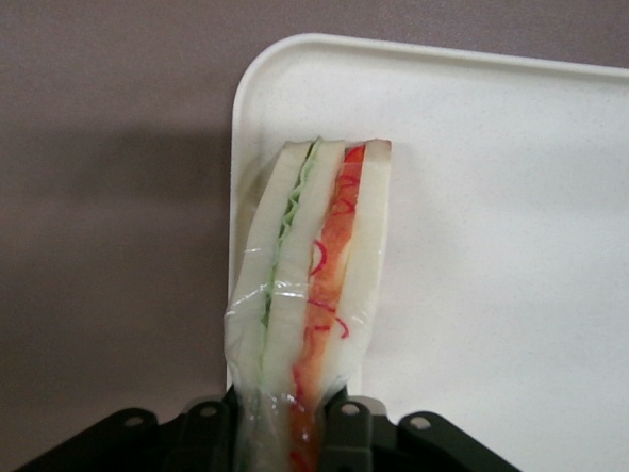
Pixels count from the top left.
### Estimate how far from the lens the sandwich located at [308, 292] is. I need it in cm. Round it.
13 cm.

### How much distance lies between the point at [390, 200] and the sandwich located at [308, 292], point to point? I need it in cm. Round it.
8 cm.

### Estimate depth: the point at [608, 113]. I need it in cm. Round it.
19 cm.

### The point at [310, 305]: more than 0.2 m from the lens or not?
Nope.

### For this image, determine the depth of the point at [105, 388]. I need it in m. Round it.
0.23 m.

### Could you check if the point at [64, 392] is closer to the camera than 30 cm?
Yep.

